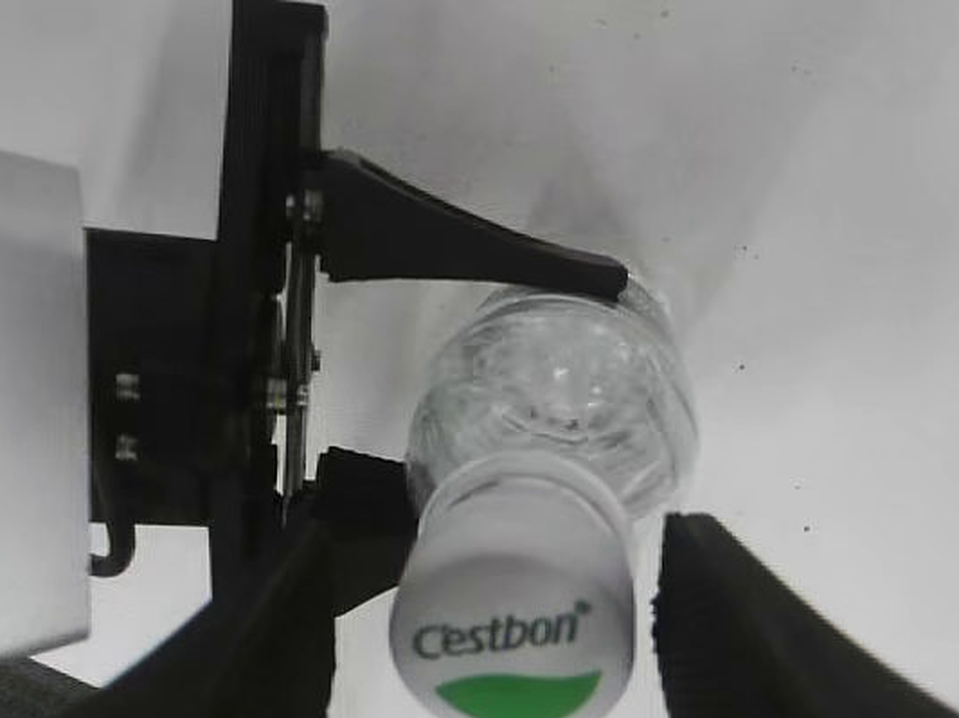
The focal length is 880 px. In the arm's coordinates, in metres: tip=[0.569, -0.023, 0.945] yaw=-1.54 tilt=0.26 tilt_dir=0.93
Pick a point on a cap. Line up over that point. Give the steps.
Cap: pixel (511, 614)
Going straight down, the gripper lands at: (497, 583)
Gap right in the picture ≈ 0.004 m
Gap up in the picture ≈ 0.003 m
Picture right, in the arm's axes = (cos(yaw), sin(yaw)) = (cos(-1.54), sin(-1.54)) = (0.031, -1.000)
Picture up, in the arm's axes = (-sin(yaw), cos(yaw)) = (1.000, 0.031)
Move = gap right × picture right + gap up × picture up = 0.004 × (0.031, -1.000) + 0.003 × (1.000, 0.031) = (0.003, -0.004) m
New position = tip + move = (0.569, -0.023) + (0.003, -0.004) = (0.572, -0.027) m
Length of the move = √(0.003² + (-0.004)²) = 0.005 m
Lined up already (within 0.02 m)? 0.005 < 0.02, so yes
